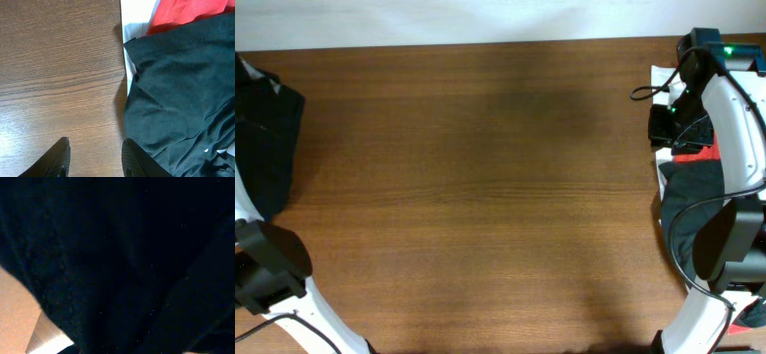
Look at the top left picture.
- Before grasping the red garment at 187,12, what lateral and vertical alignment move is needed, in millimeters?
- You point straight at the red garment at 187,12 after moving 106 mm to the right and 71 mm up.
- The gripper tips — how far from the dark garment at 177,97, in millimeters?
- The dark garment at 177,97 lies roughly 152 mm from the fingertips.
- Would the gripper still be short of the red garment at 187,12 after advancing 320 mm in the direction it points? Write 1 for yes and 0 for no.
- 0
